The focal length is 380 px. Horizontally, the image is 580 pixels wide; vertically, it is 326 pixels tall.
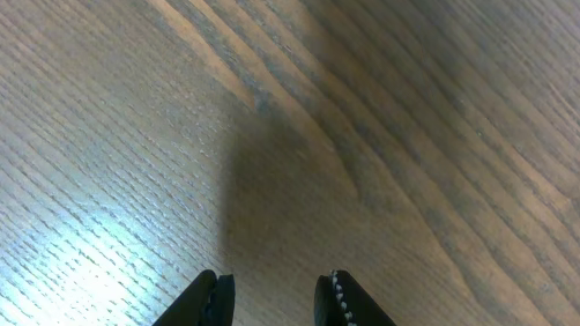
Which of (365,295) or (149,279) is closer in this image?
(365,295)

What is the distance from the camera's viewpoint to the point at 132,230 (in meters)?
0.15

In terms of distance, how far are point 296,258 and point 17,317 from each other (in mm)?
115

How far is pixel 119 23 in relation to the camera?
153mm

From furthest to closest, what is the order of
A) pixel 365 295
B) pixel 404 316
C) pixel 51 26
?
pixel 404 316, pixel 51 26, pixel 365 295

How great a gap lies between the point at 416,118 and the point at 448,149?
0.02 m

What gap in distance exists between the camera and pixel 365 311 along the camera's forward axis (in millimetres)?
74

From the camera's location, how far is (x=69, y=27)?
14.9cm

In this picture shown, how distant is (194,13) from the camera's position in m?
0.16

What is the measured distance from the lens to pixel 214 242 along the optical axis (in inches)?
6.31

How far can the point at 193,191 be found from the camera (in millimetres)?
159

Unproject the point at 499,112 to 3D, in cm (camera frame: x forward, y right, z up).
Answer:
(18.8, 10.3, 2.5)

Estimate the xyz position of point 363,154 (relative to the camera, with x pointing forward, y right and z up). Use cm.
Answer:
(17.4, 3.3, 0.4)

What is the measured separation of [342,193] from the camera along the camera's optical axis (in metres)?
0.17

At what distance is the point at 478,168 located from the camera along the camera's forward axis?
0.608 feet

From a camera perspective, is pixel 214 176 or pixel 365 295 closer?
pixel 365 295

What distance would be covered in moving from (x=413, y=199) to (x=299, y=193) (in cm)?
5.4

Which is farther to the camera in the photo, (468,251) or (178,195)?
(468,251)

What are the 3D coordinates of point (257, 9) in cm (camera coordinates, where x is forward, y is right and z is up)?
(16.5, -1.5, 6.8)

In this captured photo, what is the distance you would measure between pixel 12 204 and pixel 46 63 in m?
0.06

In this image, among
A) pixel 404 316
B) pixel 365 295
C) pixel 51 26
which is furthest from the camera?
pixel 404 316

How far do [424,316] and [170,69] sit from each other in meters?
0.16

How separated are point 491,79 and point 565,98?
0.04m
